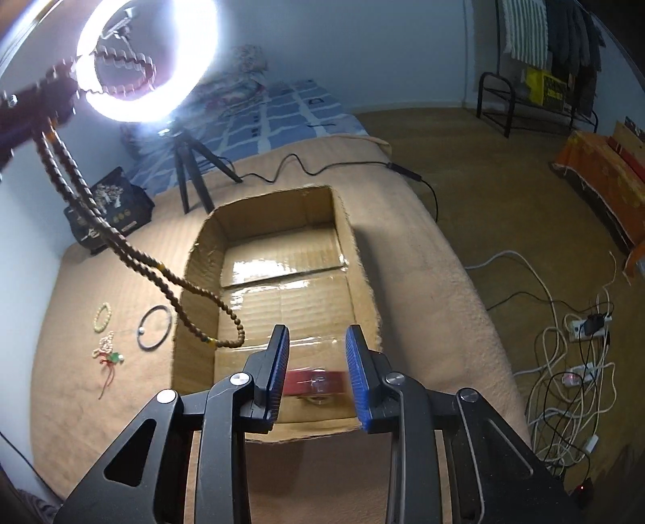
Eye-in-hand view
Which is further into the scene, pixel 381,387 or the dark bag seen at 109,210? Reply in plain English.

The dark bag seen at 109,210 is further away.

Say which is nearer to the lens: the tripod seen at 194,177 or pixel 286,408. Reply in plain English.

Pixel 286,408 is closer.

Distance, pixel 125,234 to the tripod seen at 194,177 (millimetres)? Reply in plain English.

About 279 mm.

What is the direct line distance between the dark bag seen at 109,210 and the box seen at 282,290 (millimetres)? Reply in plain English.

About 478 mm.

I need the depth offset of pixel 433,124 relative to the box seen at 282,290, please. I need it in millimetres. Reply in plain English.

About 908 mm further away.

